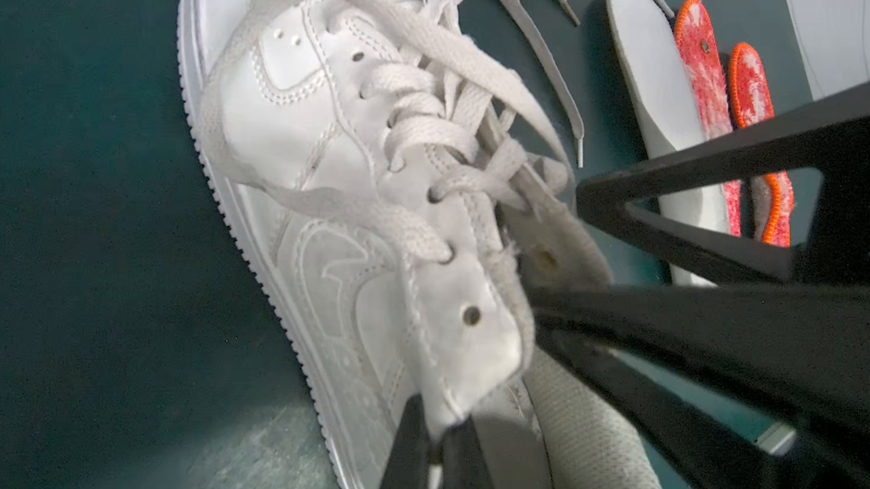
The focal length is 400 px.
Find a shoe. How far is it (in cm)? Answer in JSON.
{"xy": [386, 200], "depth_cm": 10.0}
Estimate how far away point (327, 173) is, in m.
0.109
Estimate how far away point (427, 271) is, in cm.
8.9
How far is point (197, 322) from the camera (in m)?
0.141
